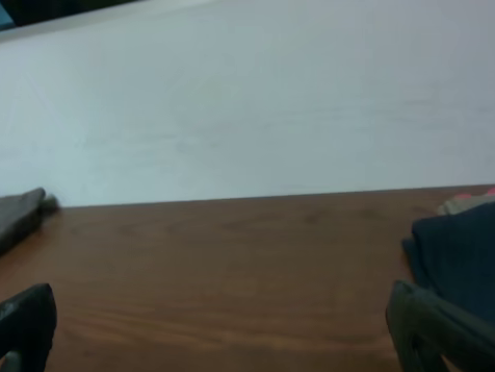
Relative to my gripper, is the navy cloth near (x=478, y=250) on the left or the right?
right

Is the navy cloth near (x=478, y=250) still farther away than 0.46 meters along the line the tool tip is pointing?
no

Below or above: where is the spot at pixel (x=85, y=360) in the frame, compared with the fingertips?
below

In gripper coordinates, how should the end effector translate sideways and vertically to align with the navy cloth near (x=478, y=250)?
right: 0.285 meters; down: 0.146 meters

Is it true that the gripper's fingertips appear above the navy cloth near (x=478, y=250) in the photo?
no

